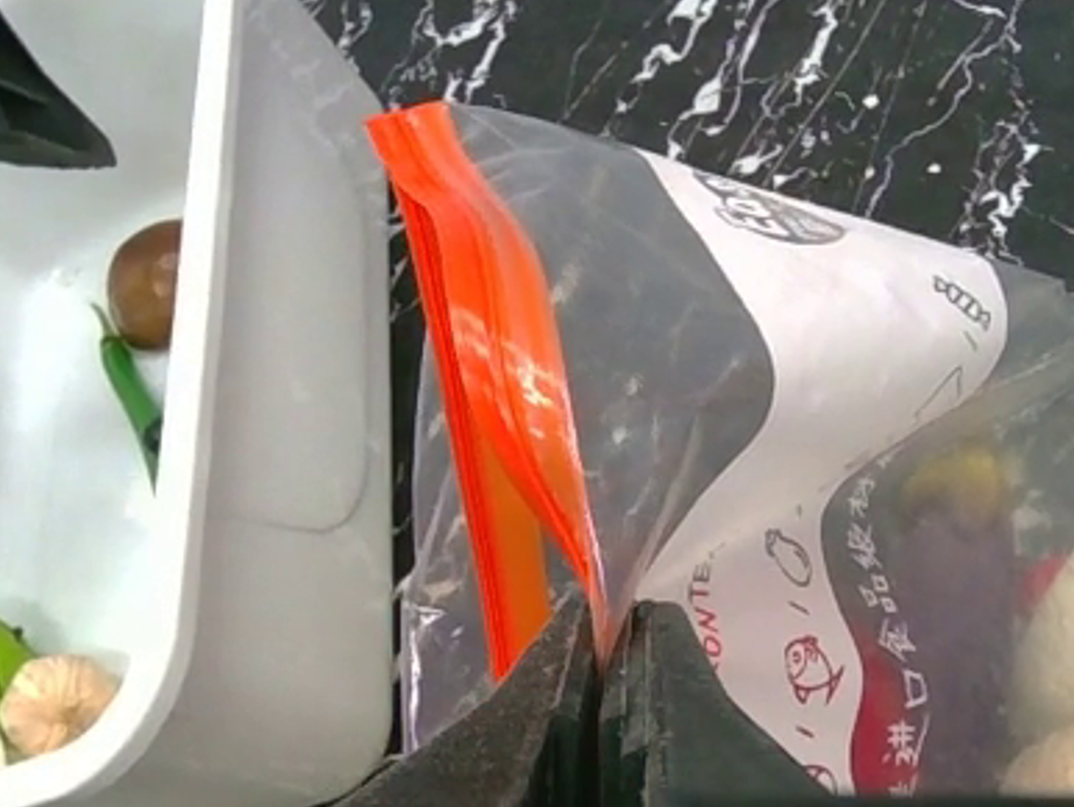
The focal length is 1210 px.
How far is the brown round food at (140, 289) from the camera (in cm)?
63.1
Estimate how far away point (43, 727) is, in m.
0.511
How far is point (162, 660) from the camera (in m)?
0.341
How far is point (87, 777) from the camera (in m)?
0.335
